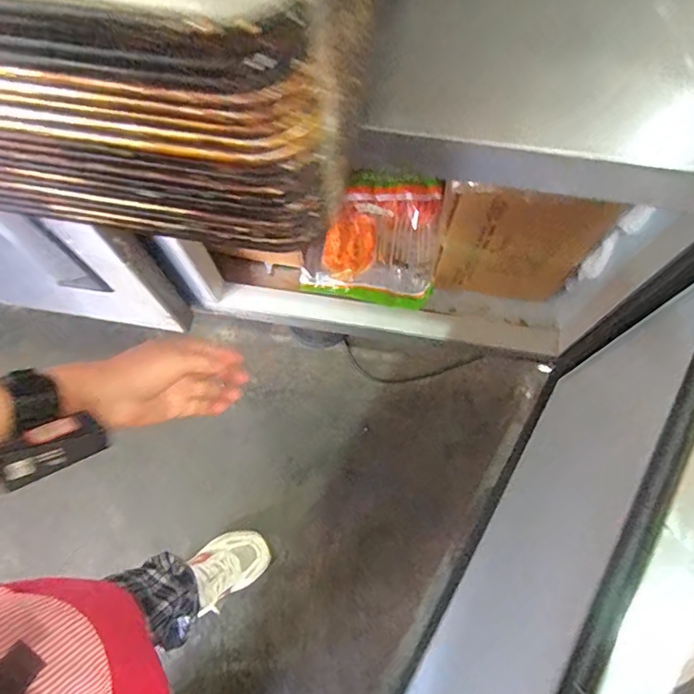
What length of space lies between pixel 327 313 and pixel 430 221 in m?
0.271

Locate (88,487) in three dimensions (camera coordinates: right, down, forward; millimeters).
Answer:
(-546, 297, 1104)

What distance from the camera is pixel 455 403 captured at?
1111 mm

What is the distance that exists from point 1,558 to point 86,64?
1122 mm

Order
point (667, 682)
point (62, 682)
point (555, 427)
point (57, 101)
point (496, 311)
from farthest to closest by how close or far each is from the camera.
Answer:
point (496, 311) > point (555, 427) > point (62, 682) > point (667, 682) > point (57, 101)

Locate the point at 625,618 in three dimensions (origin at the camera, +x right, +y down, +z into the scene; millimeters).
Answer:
(195, 191, 366)

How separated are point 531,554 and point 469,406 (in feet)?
1.444

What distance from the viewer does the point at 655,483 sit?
40.1cm

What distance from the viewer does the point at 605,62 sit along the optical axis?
1.032m

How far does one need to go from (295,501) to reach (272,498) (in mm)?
46

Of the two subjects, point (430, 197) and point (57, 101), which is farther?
point (430, 197)

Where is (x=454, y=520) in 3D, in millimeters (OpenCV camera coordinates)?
(217, 348, 1048)

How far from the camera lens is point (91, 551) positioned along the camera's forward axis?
40.59 inches

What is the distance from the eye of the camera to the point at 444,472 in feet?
3.471

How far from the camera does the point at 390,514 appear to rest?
1061 millimetres

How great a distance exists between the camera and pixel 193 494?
106.0 cm

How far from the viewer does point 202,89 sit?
0.746 feet

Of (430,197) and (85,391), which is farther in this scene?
(430,197)

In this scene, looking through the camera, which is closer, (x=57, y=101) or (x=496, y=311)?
(x=57, y=101)

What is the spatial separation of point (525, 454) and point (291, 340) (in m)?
0.565

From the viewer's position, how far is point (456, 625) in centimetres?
73.8

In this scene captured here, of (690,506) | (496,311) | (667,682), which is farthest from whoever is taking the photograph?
(496,311)

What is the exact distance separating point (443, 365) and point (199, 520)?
1.999 ft
